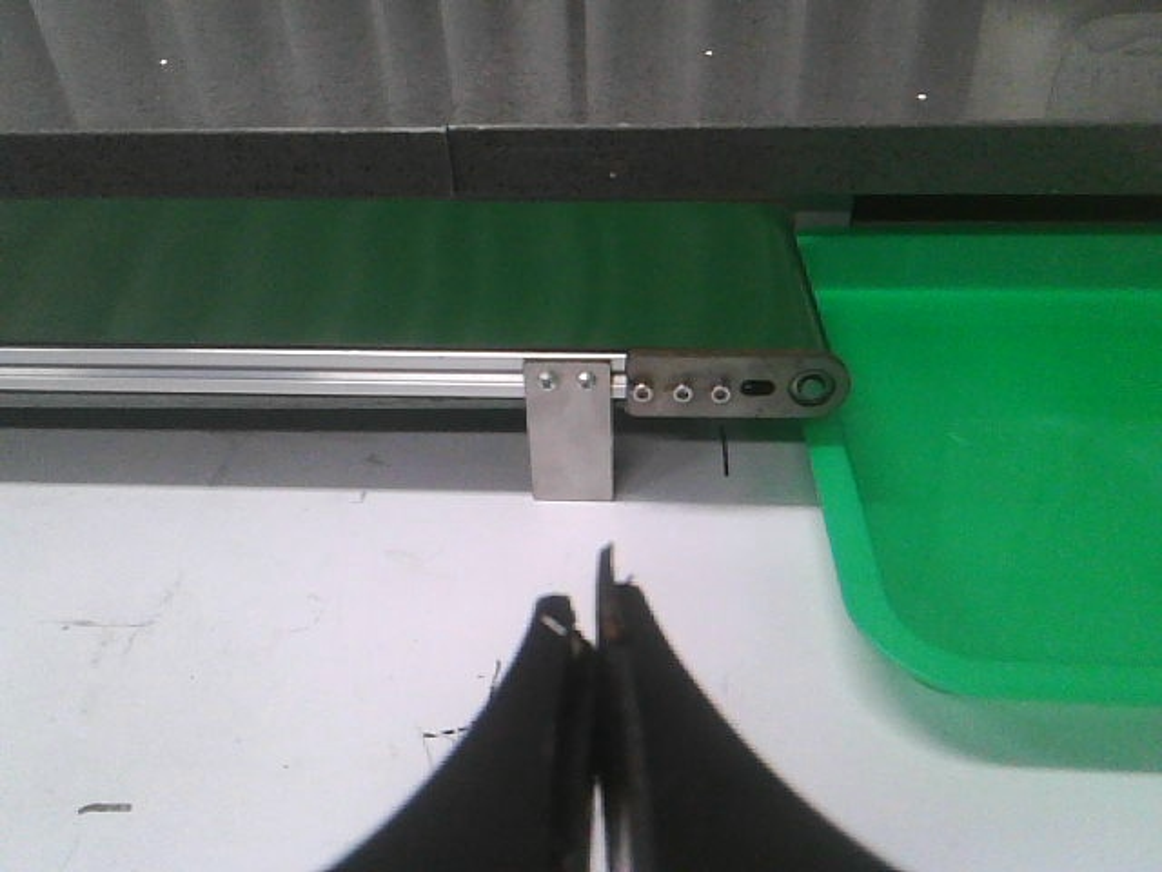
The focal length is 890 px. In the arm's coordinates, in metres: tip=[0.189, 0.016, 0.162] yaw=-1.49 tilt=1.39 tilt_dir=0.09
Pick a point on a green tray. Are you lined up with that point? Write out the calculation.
Green tray: at (981, 473)
Going straight down, the gripper lands: below the image
Gap right in the image ≈ 0.159 m
Gap up in the image ≈ 0.225 m
Image right, in the arm's axes = (cos(yaw), sin(yaw)) = (cos(-1.49), sin(-1.49)) = (0.081, -0.997)
Image up, in the arm's axes = (-sin(yaw), cos(yaw)) = (0.997, 0.081)
Move = gap right × image right + gap up × image up = 0.159 × (0.081, -0.997) + 0.225 × (0.997, 0.081) = (0.237, -0.140) m
Goal = tip + move = (0.189, 0.016) + (0.237, -0.140) = (0.426, -0.124) m
Length of the move = √(0.237² + (-0.140)²) = 0.275 m
Lined up (within 0.02 m)? 0.275 ≥ 0.02, so no
